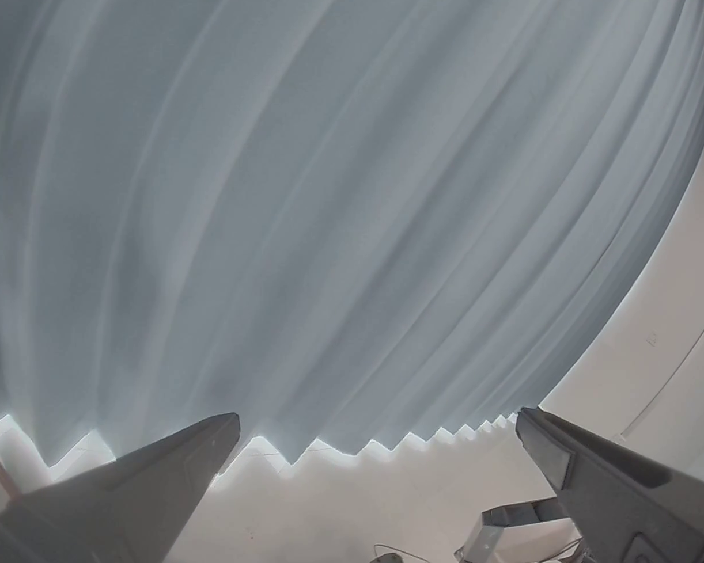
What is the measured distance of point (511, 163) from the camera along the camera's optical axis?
48.4 centimetres

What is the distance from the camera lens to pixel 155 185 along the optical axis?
328 mm

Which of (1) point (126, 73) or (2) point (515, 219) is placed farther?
(2) point (515, 219)

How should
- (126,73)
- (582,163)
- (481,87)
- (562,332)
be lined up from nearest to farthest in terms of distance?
(126,73), (481,87), (582,163), (562,332)

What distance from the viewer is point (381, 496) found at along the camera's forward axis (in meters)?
0.831

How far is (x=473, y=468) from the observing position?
1.135m

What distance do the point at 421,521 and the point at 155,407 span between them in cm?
85.4

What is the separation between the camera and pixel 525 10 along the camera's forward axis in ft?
0.937

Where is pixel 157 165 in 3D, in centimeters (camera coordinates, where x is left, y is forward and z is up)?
(24.3, 32.2, 14.1)

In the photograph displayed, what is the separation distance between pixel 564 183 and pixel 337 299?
1.954 ft

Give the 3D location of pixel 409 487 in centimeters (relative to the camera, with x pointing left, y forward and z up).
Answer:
(-18.9, 90.9, -71.7)

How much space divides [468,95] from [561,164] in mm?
375

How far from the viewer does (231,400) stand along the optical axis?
1.884 ft

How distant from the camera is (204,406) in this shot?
607mm

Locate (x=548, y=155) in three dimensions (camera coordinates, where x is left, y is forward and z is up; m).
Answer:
(-0.409, 0.519, 0.262)

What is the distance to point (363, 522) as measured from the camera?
0.720 m

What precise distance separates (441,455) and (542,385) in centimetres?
87.5

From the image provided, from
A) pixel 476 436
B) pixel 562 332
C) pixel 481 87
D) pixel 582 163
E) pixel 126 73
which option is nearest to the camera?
pixel 126 73

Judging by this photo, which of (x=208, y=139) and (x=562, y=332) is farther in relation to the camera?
(x=562, y=332)

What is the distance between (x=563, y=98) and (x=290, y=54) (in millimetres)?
518

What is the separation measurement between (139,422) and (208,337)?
8.32 inches

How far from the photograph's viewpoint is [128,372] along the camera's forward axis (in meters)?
0.428

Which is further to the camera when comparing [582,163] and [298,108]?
[582,163]
